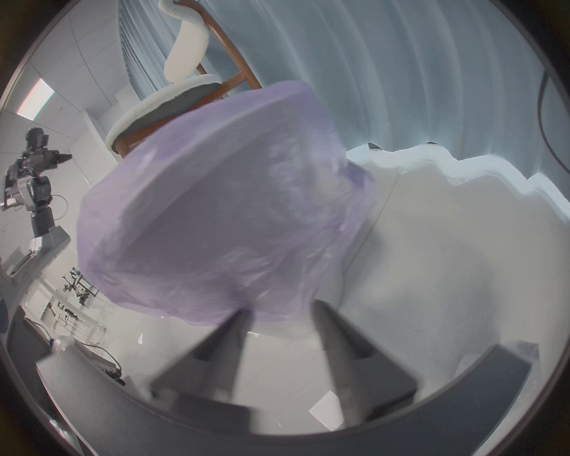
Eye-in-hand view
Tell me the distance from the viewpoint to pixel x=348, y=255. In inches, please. Around 10.3 inches.
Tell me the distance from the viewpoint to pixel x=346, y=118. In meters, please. Around 0.414 meters.
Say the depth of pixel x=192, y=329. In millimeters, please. Around 285 millimeters.
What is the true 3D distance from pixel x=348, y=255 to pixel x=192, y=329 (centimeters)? Around 38.1 centimeters.
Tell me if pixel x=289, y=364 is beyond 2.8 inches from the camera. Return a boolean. True
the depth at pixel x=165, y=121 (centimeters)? Around 30.8 centimeters.
